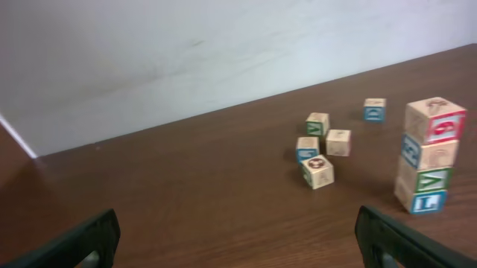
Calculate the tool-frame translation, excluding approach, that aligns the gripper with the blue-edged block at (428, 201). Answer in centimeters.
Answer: 19.8 to the right / 10.1 down
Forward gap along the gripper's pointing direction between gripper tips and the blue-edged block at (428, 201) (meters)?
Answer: 0.124
